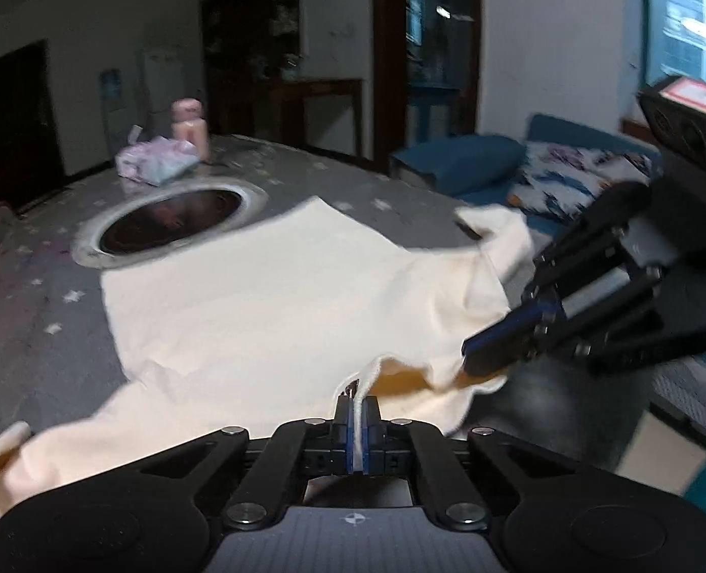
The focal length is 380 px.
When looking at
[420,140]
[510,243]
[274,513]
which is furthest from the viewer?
[420,140]

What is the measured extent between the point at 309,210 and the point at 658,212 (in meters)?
0.38

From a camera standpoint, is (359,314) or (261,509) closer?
(261,509)

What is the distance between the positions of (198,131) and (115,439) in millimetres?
765

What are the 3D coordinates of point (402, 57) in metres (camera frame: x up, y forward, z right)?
(1.657, 2.341, 0.348)

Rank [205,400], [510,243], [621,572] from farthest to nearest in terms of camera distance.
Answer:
[510,243] → [205,400] → [621,572]

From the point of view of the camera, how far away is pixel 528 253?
0.36m

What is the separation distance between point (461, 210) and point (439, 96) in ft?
10.52

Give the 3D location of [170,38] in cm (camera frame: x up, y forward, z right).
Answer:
(318.1, 357.1, -227.9)

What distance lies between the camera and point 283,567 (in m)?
0.04

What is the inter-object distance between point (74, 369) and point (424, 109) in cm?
334.5

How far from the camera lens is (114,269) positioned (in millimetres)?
385

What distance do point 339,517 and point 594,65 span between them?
2042mm

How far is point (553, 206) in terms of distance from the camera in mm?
1279

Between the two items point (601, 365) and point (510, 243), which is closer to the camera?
point (601, 365)

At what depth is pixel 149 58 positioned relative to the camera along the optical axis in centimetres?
328.3

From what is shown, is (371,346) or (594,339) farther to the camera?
(371,346)

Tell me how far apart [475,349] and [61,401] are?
296 millimetres

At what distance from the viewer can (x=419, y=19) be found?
3.06 m

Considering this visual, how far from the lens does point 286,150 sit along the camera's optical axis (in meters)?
0.82

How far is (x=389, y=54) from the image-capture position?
7.397 ft

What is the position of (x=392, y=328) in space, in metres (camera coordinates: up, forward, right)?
(-0.031, 0.273, 0.029)

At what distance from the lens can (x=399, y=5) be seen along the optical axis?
2.09 metres
